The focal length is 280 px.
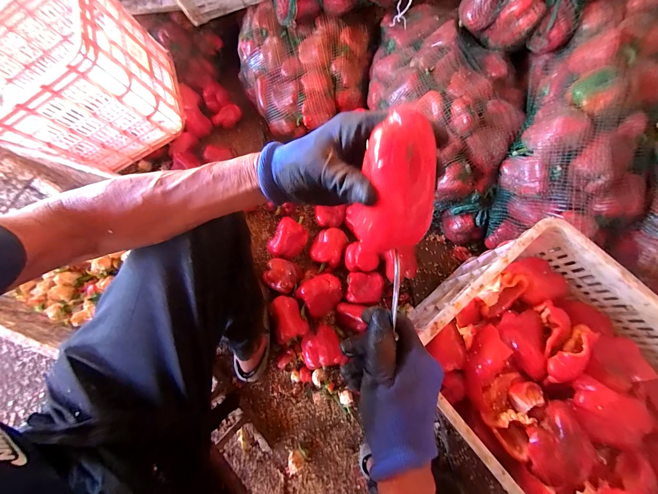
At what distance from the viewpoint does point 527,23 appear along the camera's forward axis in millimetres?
669

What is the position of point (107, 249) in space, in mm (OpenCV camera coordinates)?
(-247, 2, 313)

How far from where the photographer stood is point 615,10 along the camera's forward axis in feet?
2.109

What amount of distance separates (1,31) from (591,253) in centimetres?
148.7

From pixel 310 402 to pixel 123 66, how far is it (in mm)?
961

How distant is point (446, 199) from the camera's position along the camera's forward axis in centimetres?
70.9

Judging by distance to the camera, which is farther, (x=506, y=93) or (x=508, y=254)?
(x=506, y=93)

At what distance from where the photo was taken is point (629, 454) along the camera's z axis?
41.5 cm

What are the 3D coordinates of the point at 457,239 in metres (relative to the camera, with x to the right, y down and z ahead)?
(0.355, -0.021, 0.777)

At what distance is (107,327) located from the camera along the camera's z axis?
377 millimetres

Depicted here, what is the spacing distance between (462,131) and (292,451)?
86.9 cm

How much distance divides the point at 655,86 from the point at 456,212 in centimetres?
43.5

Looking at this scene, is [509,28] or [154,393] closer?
[154,393]

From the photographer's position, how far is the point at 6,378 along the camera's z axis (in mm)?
766

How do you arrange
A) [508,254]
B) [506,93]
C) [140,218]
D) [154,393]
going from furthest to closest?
[506,93] > [508,254] > [154,393] > [140,218]

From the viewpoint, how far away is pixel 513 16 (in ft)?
2.186

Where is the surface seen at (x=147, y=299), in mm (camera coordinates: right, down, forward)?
(-239, 69, 370)

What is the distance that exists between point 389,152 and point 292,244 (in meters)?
0.593

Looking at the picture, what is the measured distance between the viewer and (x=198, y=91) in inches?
39.71

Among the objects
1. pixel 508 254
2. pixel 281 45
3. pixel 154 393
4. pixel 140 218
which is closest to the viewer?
pixel 140 218

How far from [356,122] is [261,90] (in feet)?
2.665

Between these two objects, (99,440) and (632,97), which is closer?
(99,440)

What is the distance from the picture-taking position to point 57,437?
1.028ft
